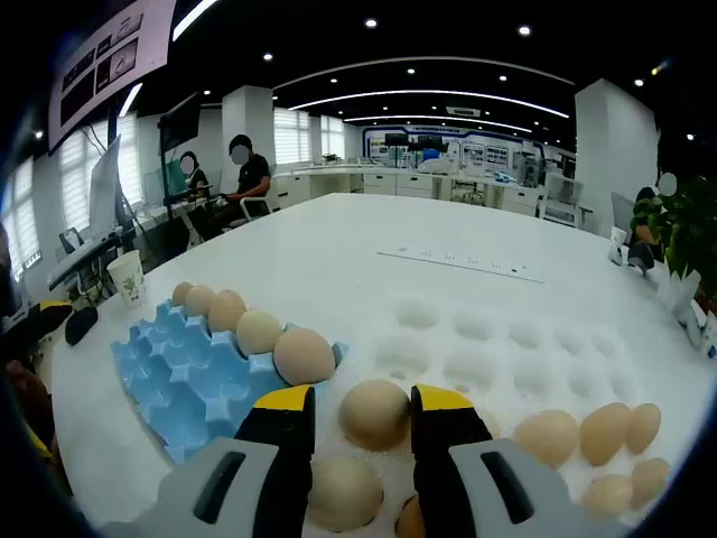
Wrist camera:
The camera's distance to the point at x=392, y=340 is greater than its distance to the brown egg at x=374, y=415 by 7.2 cm.
From where the picture was taken, the white tray at x=493, y=336 is about 17.2 cm away.
The direct distance between the white tray at x=493, y=336 and the blue egg tray at x=196, y=376 works out to 23.5 cm.
The nearer to the camera, of the blue egg tray at x=196, y=376 and the point at x=191, y=194, is the blue egg tray at x=196, y=376.
Ranking the point at x=269, y=238 and the point at x=335, y=127 by depth, the farther comes out as the point at x=335, y=127.
The 3D distance between the brown egg at x=374, y=415 and the point at x=392, y=340 comes to 7.7 cm.
From the point at x=372, y=136 to the point at x=365, y=270 it is 680.5 cm.
The camera sees the point at x=372, y=136 at a depth of 584.1 cm.
